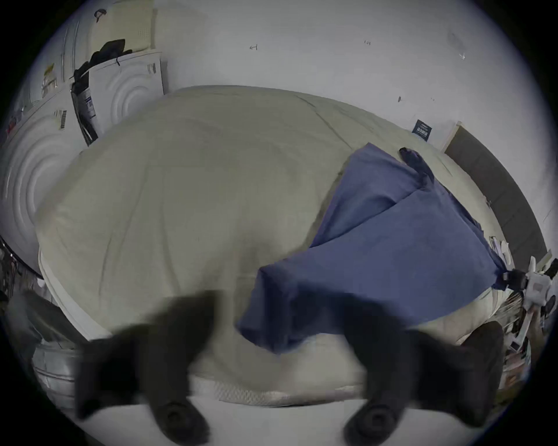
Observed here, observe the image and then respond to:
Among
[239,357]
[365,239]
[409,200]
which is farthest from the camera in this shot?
[409,200]

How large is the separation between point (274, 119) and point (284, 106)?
0.160m

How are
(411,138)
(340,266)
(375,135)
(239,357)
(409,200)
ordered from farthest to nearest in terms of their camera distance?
(411,138), (375,135), (409,200), (340,266), (239,357)

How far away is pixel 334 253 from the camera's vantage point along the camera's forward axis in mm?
161

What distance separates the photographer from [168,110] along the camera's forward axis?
39.7 cm

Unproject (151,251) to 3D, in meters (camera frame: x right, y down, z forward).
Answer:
(-0.141, 0.030, 0.145)

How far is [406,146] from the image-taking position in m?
0.473

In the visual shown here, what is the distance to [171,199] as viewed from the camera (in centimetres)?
18.6

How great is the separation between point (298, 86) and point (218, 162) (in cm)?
94.2

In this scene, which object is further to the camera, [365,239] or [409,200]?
[409,200]

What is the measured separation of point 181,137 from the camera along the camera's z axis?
0.277m

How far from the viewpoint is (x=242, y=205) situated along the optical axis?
19.4cm

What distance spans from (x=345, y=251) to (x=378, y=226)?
0.067 metres

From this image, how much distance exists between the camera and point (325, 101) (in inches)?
25.52

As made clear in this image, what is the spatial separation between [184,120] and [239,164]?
0.284 meters

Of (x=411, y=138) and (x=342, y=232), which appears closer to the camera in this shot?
(x=342, y=232)

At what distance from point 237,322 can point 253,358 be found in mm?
36

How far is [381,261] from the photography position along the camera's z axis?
0.535 ft

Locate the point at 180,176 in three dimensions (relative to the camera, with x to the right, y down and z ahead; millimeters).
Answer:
(-147, -70, 211)

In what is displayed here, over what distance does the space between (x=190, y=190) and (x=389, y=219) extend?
27.6cm

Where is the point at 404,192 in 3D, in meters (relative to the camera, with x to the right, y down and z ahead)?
(0.224, -0.055, 0.237)

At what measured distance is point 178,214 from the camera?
0.175 meters
